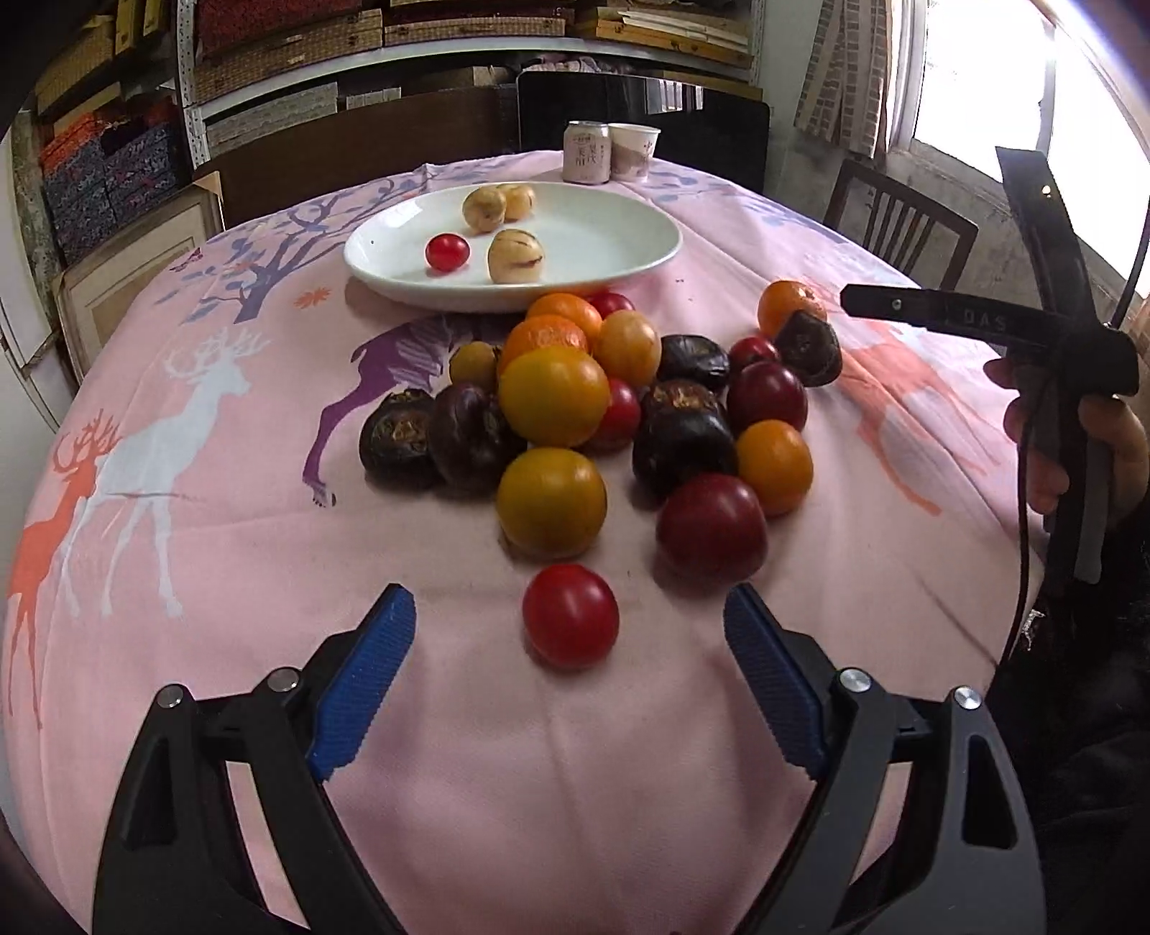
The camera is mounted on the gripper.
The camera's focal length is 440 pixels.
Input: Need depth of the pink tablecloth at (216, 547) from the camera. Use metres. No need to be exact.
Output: Roughly 0.14 metres.
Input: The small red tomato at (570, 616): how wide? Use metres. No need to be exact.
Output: About 0.03 metres, judging by the image.
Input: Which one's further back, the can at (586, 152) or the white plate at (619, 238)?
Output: The can, by depth.
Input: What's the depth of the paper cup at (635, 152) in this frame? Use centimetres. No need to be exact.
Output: Roughly 48 centimetres.
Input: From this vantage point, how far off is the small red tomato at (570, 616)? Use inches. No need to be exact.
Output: 5 inches.
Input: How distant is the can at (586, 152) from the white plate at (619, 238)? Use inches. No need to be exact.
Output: 10 inches or so.
